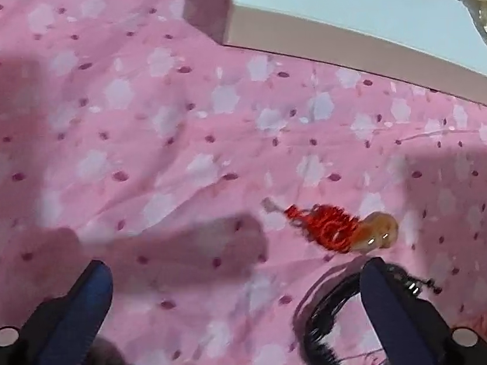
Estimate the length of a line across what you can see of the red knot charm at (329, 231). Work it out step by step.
Physical size ≈ 2.2 cm
Edge pixels: (327, 250), (333, 205)
Size in the image = √((333 - 327)² + (250 - 205)²) = 45 px
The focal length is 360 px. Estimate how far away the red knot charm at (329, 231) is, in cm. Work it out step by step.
Depth = focal length · physical size / size in the image = 360 · 2.2 / 45 = 17.6 cm
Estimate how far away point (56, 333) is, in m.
0.07
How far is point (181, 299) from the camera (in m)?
0.15
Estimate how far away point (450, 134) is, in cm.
19.8
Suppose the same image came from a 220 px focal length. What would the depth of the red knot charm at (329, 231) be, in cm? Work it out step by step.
Depth = focal length · physical size / size in the image = 220 · 2.2 / 45 = 10.8 cm
